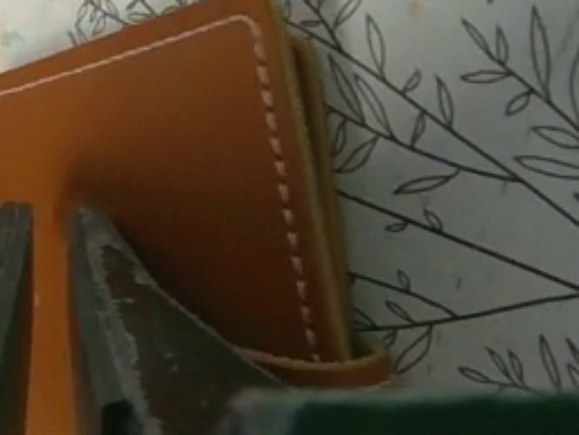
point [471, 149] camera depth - 12.2 centimetres
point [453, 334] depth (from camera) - 12.9 centimetres
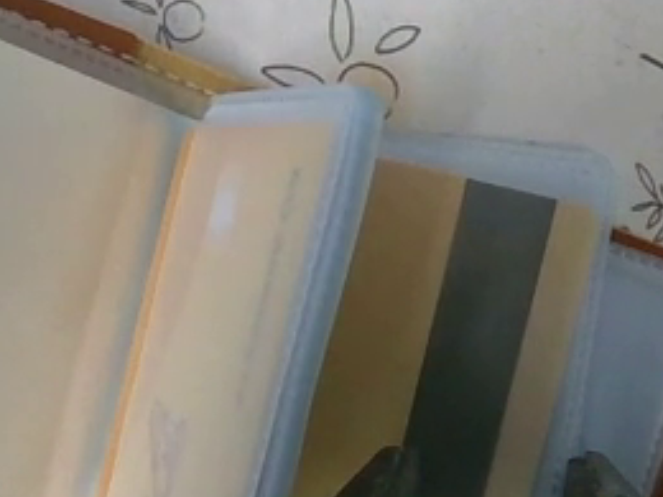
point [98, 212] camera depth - 15.3 centimetres
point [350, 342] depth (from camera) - 14.9 centimetres
